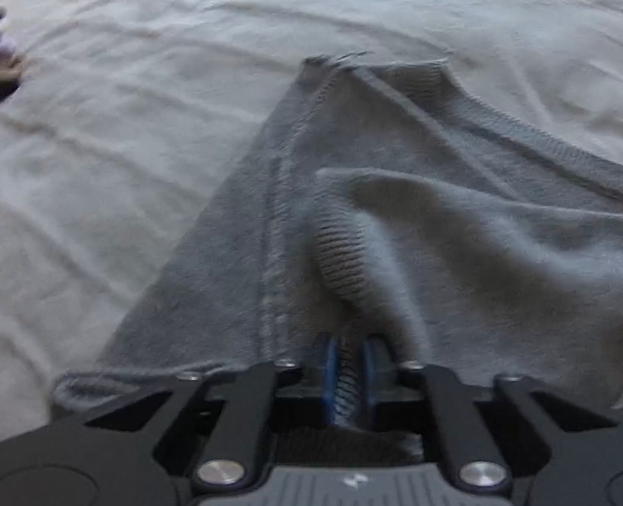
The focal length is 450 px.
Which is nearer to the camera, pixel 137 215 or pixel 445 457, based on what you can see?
pixel 445 457

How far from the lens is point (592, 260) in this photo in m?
0.17

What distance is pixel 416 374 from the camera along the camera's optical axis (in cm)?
9.7

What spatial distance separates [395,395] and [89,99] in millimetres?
288

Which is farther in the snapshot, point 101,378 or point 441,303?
point 441,303

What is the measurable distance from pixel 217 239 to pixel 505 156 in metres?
0.15

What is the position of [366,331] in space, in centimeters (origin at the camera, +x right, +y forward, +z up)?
(2.0, 15.9, -2.8)

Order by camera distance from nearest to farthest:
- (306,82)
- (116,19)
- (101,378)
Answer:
(101,378) < (306,82) < (116,19)

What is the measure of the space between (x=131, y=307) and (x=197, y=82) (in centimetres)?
15.8

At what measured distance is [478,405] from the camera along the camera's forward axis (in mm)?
79

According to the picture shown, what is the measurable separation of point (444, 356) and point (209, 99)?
203 mm

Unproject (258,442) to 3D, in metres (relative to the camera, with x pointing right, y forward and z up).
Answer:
(-0.009, 0.067, -0.031)

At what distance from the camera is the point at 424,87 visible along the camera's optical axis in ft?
0.76

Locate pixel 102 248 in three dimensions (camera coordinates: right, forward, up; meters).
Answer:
(-0.104, 0.206, 0.001)

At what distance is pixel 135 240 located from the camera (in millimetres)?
207

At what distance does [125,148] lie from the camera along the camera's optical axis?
0.24 m

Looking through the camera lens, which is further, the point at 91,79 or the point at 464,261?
the point at 91,79

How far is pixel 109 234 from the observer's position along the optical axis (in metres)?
0.21

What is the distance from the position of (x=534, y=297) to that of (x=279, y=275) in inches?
4.03

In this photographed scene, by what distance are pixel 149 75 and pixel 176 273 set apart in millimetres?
175

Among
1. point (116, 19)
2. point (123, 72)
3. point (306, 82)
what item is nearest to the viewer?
point (306, 82)

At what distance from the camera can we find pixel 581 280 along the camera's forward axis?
0.523 feet

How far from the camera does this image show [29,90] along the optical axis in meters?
0.29
